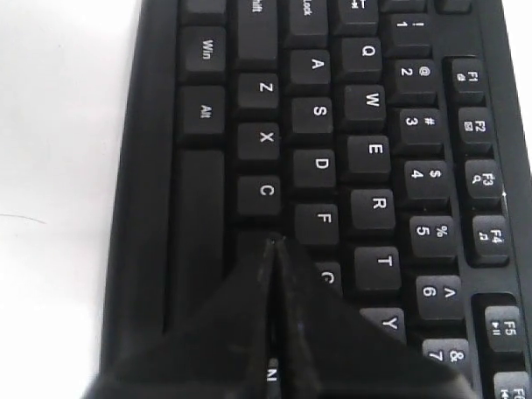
Question: how far to strafe and how far to raise or lower to aim at the keyboard at pixel column 322, row 120
Answer: right by 1.8 centimeters; up by 3.7 centimeters

Question: Robot, how far forward along the approach axis is the keyboard at pixel column 322, row 120 from your fingertips?
Answer: 5.1 centimeters

